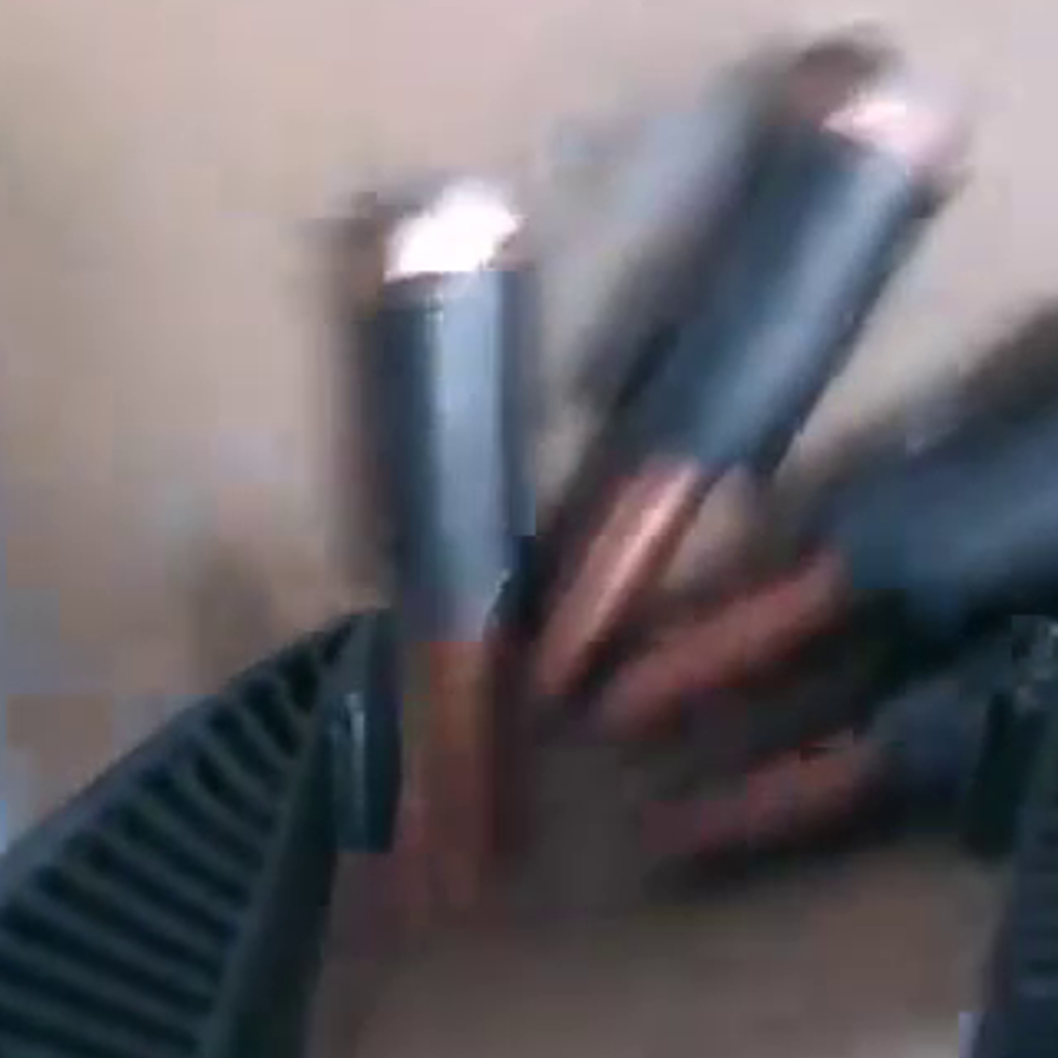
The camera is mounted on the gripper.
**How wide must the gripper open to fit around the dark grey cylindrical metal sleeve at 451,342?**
About 1.6 centimeters.

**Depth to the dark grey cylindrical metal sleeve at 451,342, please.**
It's about 14.8 centimeters away.

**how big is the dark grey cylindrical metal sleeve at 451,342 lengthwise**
I'd say 3.6 centimeters.

